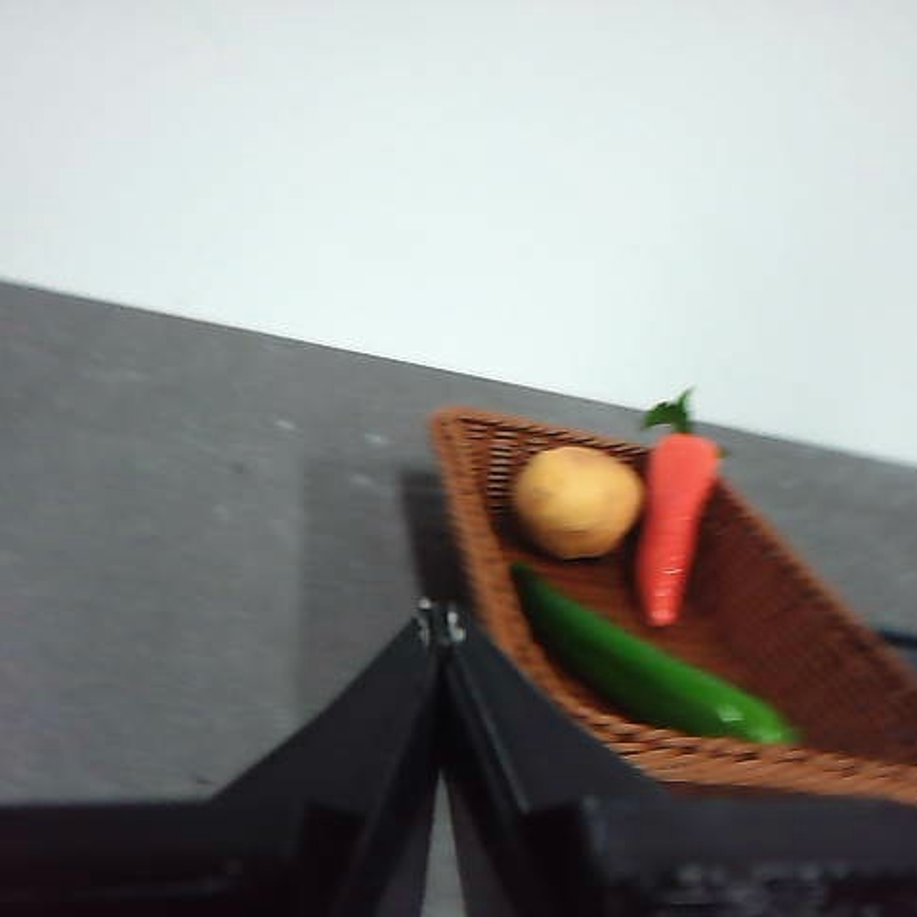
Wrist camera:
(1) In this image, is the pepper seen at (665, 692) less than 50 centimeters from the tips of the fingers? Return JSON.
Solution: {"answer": true}
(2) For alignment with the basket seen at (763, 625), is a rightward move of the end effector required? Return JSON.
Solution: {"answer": true}
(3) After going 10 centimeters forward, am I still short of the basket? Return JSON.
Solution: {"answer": true}
